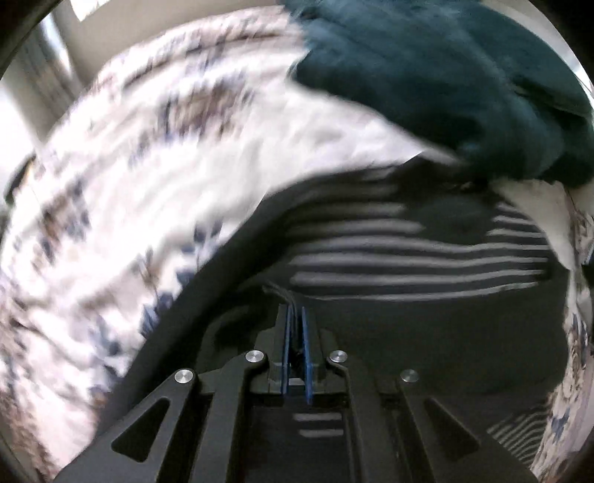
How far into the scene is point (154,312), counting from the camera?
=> 0.185 meters
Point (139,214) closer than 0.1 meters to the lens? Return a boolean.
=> false
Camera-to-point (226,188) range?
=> 0.245 meters
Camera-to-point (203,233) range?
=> 0.223 meters
